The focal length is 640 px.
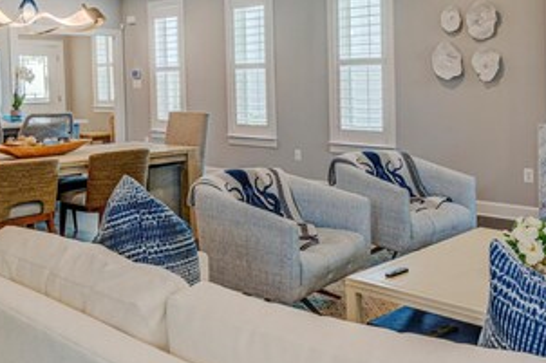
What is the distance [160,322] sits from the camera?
1410 millimetres

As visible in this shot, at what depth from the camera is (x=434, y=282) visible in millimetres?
2582

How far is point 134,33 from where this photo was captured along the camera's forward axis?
372 inches

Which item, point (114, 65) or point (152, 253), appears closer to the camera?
point (152, 253)

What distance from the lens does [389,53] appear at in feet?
20.7

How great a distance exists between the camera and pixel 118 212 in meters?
2.15

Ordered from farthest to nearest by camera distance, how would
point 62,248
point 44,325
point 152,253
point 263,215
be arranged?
point 263,215
point 152,253
point 62,248
point 44,325

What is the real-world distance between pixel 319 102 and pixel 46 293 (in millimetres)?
5575

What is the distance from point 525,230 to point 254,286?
1331 millimetres

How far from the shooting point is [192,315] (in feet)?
4.36

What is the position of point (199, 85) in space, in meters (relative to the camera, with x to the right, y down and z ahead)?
(-0.95, -1.27, 8.52)

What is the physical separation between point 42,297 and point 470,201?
320 centimetres

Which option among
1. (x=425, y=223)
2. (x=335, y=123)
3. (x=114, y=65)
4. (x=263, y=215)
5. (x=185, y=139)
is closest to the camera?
(x=263, y=215)

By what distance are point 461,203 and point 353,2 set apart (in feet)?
10.3

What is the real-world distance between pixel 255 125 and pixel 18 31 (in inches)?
134

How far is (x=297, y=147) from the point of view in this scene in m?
7.39

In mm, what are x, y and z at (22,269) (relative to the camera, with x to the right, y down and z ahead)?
(-663, 230, 1809)

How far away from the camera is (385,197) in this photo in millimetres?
3798

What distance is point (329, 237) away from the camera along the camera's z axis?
3416 millimetres

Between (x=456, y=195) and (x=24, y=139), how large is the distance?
315 centimetres

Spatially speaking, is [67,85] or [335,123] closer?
[335,123]

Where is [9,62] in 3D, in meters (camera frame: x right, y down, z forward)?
(-3.36, -1.55, 8.46)
